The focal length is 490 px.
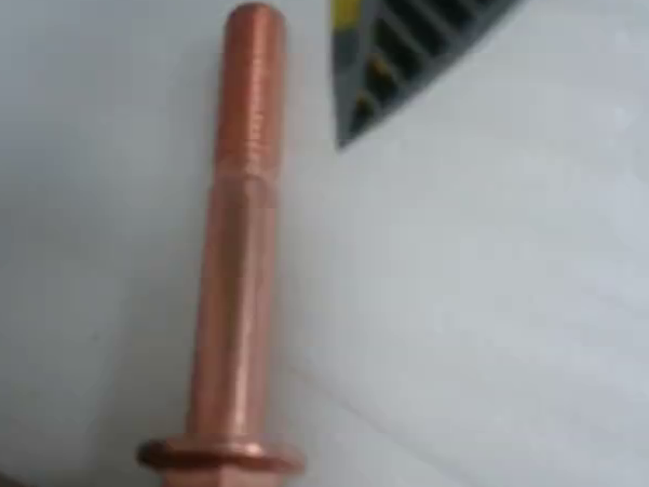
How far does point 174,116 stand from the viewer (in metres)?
0.127

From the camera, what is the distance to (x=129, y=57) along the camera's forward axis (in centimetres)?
12.3

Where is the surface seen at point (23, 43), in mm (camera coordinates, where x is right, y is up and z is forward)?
(-75, 50, 120)

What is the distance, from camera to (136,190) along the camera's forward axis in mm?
131

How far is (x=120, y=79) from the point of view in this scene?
0.124m

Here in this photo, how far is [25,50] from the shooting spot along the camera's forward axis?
0.395 ft

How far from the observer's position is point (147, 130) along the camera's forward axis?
5.03 inches

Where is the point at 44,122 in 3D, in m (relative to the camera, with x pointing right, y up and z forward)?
(-0.072, 0.031, 0.125)

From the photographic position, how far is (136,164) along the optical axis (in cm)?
13.0

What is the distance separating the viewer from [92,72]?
12.4 centimetres
